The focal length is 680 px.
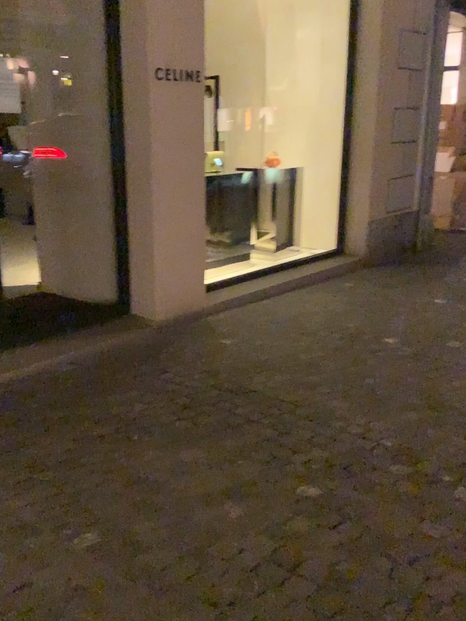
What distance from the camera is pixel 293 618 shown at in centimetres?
204

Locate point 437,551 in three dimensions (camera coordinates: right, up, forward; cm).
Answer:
(72, -85, 240)

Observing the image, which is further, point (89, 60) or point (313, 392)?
point (89, 60)

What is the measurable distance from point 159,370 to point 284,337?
1.00 m

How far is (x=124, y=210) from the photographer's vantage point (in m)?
4.65

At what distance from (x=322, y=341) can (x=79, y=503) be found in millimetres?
2360

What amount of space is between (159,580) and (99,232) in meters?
3.03

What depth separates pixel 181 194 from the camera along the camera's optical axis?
4713 mm

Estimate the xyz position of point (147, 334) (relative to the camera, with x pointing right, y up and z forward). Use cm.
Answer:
(-58, -16, 454)

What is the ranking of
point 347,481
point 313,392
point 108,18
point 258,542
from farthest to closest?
point 108,18 → point 313,392 → point 347,481 → point 258,542

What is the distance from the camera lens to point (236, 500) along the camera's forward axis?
2676 mm

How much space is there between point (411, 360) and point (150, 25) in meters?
2.68

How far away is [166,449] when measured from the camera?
121 inches

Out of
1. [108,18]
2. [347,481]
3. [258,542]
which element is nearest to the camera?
[258,542]

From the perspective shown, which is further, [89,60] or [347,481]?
[89,60]

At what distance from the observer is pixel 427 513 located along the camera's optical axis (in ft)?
8.63

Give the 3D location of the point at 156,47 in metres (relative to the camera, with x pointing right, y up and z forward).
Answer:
(-0.49, 1.67, 4.32)

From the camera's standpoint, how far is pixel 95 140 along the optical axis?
454 cm

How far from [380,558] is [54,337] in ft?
8.40

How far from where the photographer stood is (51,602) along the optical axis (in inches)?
80.9

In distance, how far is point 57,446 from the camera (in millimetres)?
3054

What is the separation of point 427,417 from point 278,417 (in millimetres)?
776

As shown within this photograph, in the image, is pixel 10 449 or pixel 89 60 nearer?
pixel 10 449
